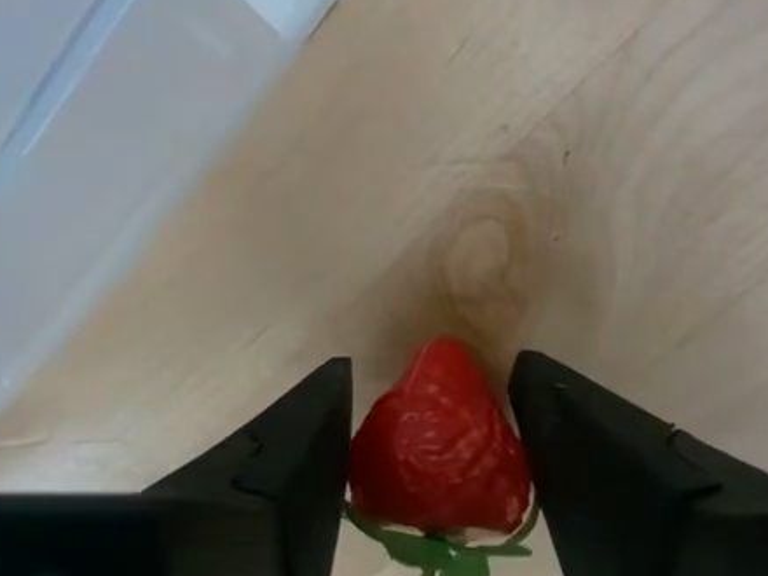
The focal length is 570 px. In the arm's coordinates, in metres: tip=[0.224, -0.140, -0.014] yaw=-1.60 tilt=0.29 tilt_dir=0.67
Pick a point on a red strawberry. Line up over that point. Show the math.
Red strawberry: pixel (438, 442)
Where the gripper would land: (422, 380)
Gap right in the picture ≈ 0.005 m
Gap up in the picture ≈ -0.002 m
Picture right, in the arm's axes = (cos(yaw), sin(yaw)) = (cos(-1.60), sin(-1.60)) = (-0.029, -1.000)
Picture up, in the arm's axes = (-sin(yaw), cos(yaw)) = (1.000, -0.029)
Move = gap right × picture right + gap up × picture up = 0.005 × (-0.029, -1.000) + (-0.002) × (1.000, -0.029) = (-0.002, -0.005) m
New position = tip + move = (0.224, -0.140) + (-0.002, -0.005) = (0.222, -0.145) m
Distance to move = √((-0.002)² + (-0.005)²) = 0.005 m
Lined up already (within 0.02 m)? 0.005 < 0.02, so yes
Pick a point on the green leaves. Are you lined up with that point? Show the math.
Green leaves: pixel (444, 557)
Where the gripper would land: (422, 380)
Gap right in the picture ≈ 0.006 m
Gap up in the picture ≈ -0.022 m
Picture right, in the arm's axes = (cos(yaw), sin(yaw)) = (cos(-1.60), sin(-1.60)) = (-0.029, -1.000)
Picture up, in the arm's axes = (-sin(yaw), cos(yaw)) = (1.000, -0.029)
Move = gap right × picture right + gap up × picture up = 0.006 × (-0.029, -1.000) + (-0.022) × (1.000, -0.029) = (-0.022, -0.005) m
New position = tip + move = (0.224, -0.140) + (-0.022, -0.005) = (0.202, -0.145) m
Distance to move = √((-0.022)² + (-0.005)²) = 0.023 m
Lined up (within 0.02 m)? 0.023 ≥ 0.02, so no
